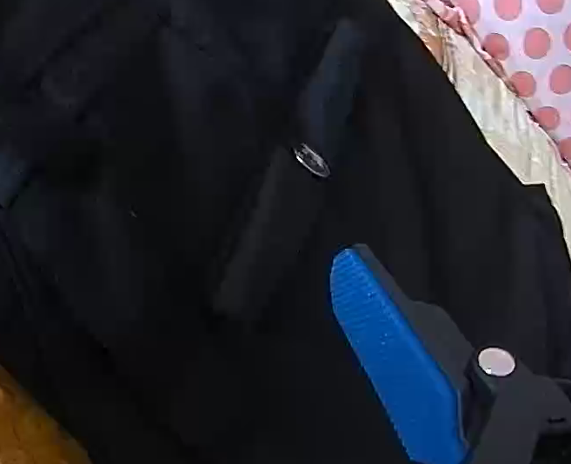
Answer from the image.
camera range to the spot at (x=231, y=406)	5.1 inches
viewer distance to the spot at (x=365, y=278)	4.2 inches
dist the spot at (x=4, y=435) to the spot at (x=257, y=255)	3.0 inches
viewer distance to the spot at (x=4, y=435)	4.2 inches
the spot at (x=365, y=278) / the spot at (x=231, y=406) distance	1.9 inches
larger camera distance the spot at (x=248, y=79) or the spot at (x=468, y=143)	the spot at (x=468, y=143)
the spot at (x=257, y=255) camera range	5.4 inches
